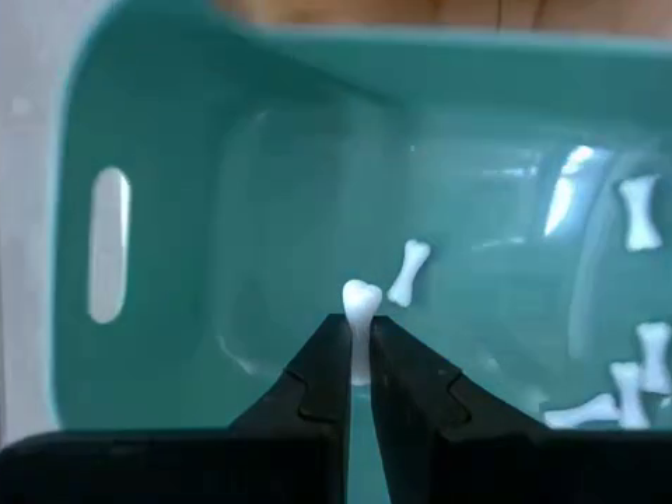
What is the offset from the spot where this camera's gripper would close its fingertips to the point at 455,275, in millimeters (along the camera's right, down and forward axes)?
(39, -11, 63)

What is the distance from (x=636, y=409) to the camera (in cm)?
16.2

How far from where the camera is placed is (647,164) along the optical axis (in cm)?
15.7

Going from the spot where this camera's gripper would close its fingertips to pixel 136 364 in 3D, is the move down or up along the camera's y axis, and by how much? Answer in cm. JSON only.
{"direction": "down", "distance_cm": 1.8}

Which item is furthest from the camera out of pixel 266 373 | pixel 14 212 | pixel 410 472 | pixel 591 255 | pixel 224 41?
pixel 14 212

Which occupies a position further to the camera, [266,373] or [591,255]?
[266,373]

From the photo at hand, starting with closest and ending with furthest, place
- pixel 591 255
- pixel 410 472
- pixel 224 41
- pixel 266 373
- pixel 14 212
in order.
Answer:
pixel 410 472 → pixel 224 41 → pixel 591 255 → pixel 266 373 → pixel 14 212

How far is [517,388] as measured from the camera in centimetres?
17.2

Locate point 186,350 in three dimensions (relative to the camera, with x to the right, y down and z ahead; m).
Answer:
(-0.059, 0.039, 0.176)

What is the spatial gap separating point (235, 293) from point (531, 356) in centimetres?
11.8

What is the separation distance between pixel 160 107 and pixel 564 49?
0.115 metres

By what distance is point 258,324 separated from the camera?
19.0 cm

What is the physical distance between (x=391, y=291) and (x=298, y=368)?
10.3 cm

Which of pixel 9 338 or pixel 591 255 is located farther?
pixel 9 338

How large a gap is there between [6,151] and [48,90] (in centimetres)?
3.8

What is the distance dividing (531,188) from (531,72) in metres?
0.047

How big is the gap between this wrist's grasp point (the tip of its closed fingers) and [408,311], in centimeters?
7.1

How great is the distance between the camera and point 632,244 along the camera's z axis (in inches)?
6.24

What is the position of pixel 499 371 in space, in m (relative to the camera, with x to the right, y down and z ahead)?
(0.061, 0.045, 0.173)

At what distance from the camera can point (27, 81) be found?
0.670 feet

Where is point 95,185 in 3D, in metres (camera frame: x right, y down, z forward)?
(-0.069, -0.019, 0.128)

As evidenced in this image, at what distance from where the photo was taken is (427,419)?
2.44 inches

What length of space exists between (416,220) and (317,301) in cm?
5.1

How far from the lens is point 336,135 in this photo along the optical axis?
176mm

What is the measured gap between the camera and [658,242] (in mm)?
156

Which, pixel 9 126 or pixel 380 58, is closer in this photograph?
pixel 380 58

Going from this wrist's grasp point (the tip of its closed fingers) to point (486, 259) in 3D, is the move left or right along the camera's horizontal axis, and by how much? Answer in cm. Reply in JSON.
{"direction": "right", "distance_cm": 5.0}
